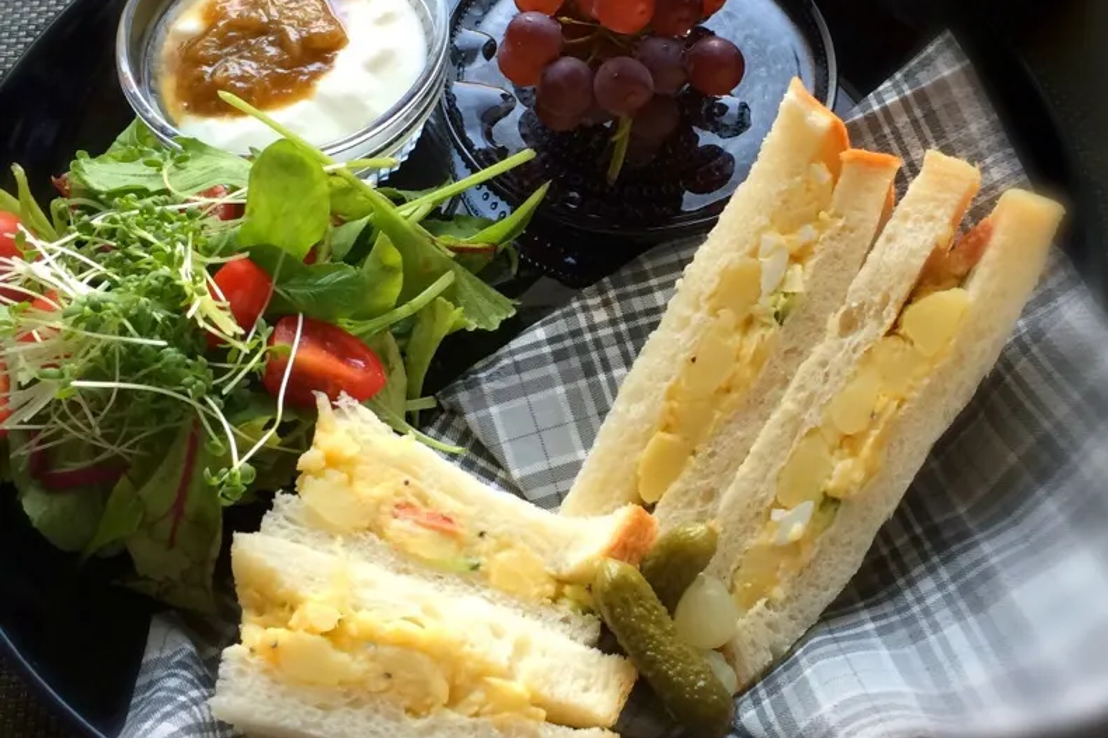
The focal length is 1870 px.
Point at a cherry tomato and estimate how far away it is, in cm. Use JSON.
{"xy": [321, 362], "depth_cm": 37.5}
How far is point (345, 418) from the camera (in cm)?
37.1
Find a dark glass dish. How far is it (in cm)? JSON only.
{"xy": [644, 174], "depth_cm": 41.3}
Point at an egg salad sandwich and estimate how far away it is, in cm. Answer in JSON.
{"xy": [871, 404], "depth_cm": 37.5}
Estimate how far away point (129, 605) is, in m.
0.366
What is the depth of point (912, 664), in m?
0.351
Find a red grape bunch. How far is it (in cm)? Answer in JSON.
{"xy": [623, 14], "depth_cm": 38.8}
